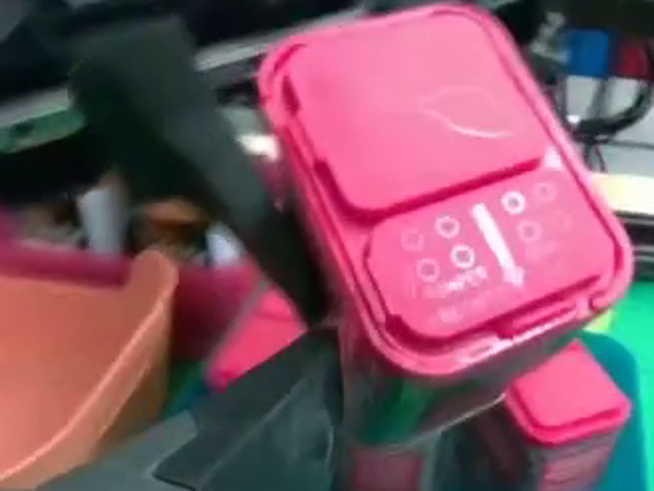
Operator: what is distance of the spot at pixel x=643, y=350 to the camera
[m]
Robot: Around 0.378m.
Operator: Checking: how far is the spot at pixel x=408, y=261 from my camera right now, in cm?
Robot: About 9.8cm from the camera.
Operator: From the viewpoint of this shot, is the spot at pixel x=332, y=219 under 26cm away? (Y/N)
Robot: Y
